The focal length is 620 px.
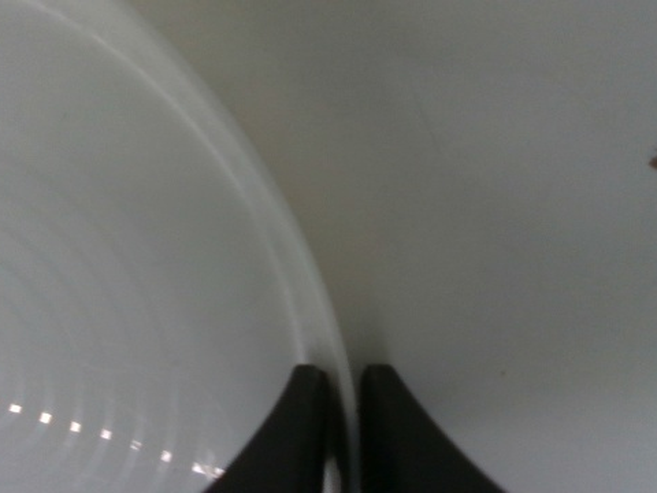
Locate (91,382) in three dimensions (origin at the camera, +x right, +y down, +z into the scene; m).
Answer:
(-0.049, 0.028, 0.126)

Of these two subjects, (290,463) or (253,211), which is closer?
(290,463)

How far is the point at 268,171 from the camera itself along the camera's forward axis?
0.112 meters

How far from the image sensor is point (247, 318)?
116mm

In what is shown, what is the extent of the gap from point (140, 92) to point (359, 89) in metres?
0.038

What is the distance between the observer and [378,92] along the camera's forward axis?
107mm

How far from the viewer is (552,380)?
11.3 cm

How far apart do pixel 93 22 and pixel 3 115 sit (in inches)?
1.01

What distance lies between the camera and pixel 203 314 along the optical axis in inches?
4.60

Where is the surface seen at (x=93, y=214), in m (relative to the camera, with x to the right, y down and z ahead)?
(-0.044, -0.006, 0.115)

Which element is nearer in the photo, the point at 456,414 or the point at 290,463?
the point at 290,463

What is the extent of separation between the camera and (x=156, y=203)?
0.112 meters

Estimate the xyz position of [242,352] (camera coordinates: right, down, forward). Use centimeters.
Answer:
(-1.6, 2.0, 11.7)

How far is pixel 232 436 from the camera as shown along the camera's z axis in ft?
0.402

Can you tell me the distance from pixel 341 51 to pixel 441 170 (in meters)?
0.027

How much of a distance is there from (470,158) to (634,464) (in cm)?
6.3

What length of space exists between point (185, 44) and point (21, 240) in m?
0.050

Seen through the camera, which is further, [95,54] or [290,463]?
[95,54]

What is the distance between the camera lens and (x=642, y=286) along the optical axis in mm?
107

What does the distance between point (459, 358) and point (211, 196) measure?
0.054 meters

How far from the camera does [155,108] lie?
0.108 meters
